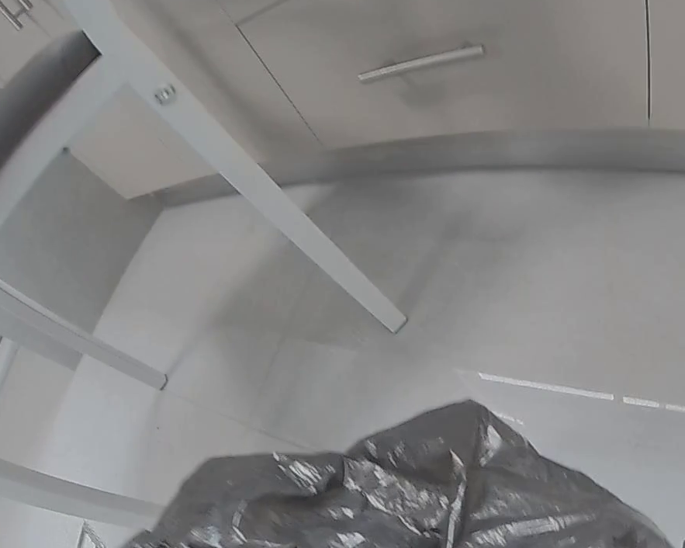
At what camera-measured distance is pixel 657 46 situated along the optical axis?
0.874ft

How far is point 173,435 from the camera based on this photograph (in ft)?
2.15

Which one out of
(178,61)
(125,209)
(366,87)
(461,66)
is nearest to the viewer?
(461,66)

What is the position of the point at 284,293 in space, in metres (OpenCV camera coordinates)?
(-0.095, 0.029, 0.677)

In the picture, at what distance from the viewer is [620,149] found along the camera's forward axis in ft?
1.39

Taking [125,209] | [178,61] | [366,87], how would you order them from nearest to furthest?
[366,87]
[178,61]
[125,209]

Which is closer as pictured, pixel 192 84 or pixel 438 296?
pixel 438 296

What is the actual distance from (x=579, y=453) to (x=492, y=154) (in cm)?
43.0

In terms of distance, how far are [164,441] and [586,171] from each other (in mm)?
786

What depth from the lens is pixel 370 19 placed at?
0.41 m

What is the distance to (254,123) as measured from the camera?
654mm

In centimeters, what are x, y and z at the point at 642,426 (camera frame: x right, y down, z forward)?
(26.7, 13.4, 27.6)

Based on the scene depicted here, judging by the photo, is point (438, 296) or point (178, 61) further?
point (178, 61)

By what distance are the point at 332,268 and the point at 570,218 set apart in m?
0.30

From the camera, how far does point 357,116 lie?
1.791ft

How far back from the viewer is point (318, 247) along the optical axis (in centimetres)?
39.6

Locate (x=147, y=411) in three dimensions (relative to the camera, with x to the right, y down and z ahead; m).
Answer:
(-0.383, 0.240, 0.740)

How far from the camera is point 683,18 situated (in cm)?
23.3

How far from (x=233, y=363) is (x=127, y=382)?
0.36 meters

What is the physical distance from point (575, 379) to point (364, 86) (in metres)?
0.42

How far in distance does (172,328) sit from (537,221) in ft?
2.34

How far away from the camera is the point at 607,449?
11.23 inches
